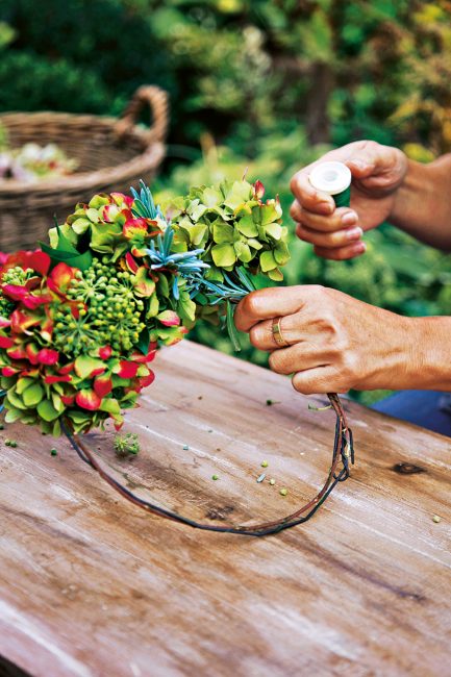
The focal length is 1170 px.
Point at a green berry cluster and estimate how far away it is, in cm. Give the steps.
Pixel: (99, 312)
Endpoints: (69, 353), (128, 272)
Apparent size = √((128 − 69)² + (353 − 272)²) = 100 px
Actual size ≈ 7.7 cm
Distance = focal length × actual size / apparent size = 1170 × 7.7 / 100 = 90.1 cm
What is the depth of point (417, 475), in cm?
100.7
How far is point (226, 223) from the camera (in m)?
0.952
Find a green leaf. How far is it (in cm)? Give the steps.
Pixel: (69, 257)
Endpoints: (41, 248), (92, 262)
Apparent size = √((92 − 41)² + (262 − 248)²) = 53 px
Actual size ≈ 4.1 cm
Distance = focal length × actual size / apparent size = 1170 × 4.1 / 53 = 90.5 cm
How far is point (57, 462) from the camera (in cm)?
98.1
